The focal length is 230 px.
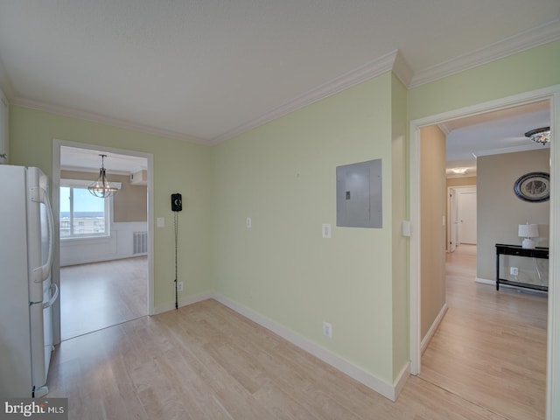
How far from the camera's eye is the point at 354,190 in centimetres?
194

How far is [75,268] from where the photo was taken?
5734mm

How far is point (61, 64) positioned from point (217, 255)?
2.68 meters

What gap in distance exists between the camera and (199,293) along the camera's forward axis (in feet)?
11.8

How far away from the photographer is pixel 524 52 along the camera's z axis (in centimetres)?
150

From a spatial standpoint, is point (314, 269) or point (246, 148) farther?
point (246, 148)

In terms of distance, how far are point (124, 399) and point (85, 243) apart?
5946 millimetres

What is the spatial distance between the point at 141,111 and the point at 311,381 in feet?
10.3

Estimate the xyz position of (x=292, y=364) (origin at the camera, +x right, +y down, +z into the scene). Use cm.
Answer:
(11, 140, 213)

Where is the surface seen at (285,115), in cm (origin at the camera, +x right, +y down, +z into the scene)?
(6, -101, 253)

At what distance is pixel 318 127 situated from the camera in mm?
2199

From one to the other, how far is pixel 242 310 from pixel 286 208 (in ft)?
5.16

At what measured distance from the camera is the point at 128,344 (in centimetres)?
247

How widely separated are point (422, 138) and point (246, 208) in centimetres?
210

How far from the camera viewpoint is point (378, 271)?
71.1 inches

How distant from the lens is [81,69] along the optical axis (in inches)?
71.9

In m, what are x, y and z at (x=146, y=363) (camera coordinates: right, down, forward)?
(-1.23, 1.41, 2.16)

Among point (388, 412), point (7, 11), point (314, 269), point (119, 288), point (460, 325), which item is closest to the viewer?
point (7, 11)

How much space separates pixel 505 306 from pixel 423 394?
8.77 ft

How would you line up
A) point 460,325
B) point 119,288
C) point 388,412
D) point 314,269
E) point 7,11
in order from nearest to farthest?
point 7,11, point 388,412, point 314,269, point 460,325, point 119,288

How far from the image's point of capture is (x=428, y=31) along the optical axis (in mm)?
1441

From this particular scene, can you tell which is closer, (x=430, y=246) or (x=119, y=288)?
(x=430, y=246)

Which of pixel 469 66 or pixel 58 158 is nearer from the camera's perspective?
pixel 469 66
